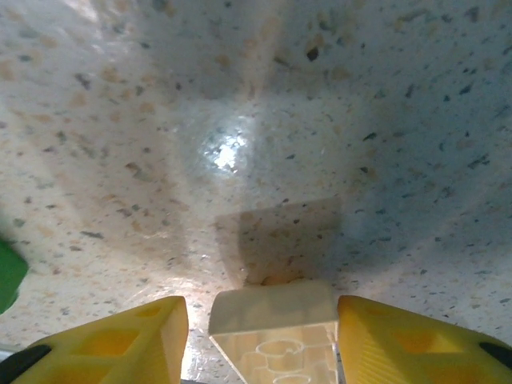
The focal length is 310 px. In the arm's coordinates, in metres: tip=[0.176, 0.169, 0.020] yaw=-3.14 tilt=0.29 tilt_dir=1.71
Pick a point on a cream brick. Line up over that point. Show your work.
Cream brick: at (272, 324)
Where the gripper would land: (261, 311)
Gap right in the image ≈ 0.002 m
Gap up in the image ≈ 0.013 m, after correcting for the viewing angle (in raw pixels, the point is below the landing spot)
Image right, in the arm's axes = (cos(yaw), sin(yaw)) = (cos(-3.14), sin(-3.14)) = (-1.000, -0.002)
Image up, in the arm's axes = (-sin(yaw), cos(yaw)) = (0.002, -1.000)
Move = gap right × image right + gap up × image up = 0.002 × (-1.000, -0.002) + 0.013 × (0.002, -1.000) = (-0.002, -0.013) m
Goal = tip + move = (0.176, 0.169) + (-0.002, -0.013) = (0.174, 0.156) m
Distance to move = √((-0.002)² + (-0.013)²) = 0.013 m
Lined up before moving (within 0.02 m)? 0.013 < 0.02, so yes
